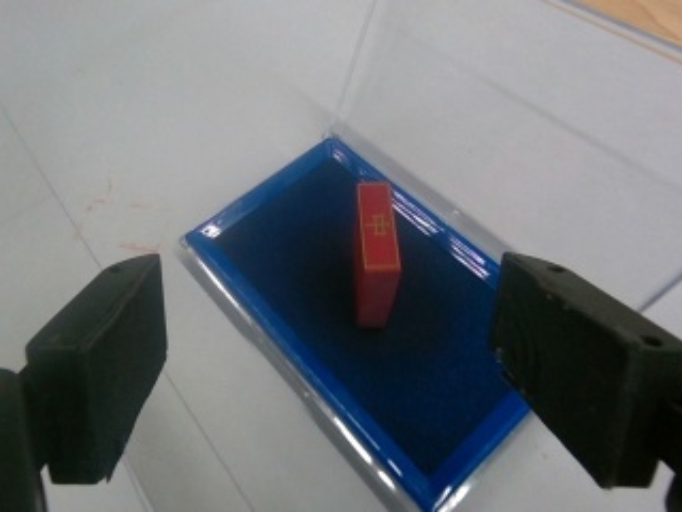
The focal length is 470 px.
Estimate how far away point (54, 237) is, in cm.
21.7
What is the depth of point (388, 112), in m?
0.24
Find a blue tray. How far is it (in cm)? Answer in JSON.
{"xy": [263, 240], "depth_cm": 18.8}
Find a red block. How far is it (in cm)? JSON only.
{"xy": [378, 254], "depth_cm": 13.1}
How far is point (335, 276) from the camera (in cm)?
17.7
